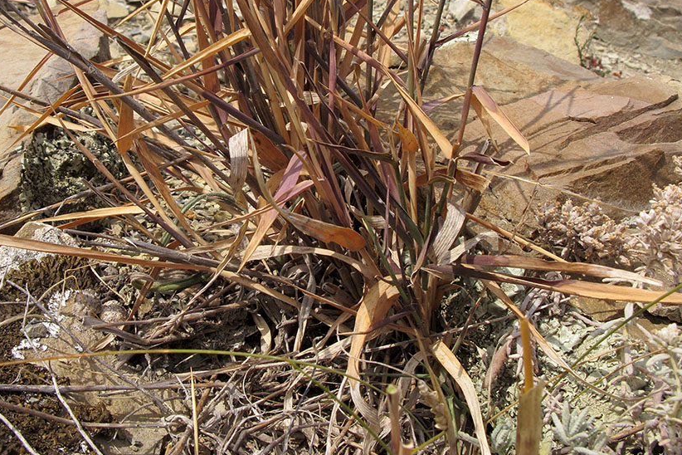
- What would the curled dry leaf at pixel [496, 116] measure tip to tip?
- 5.6 cm
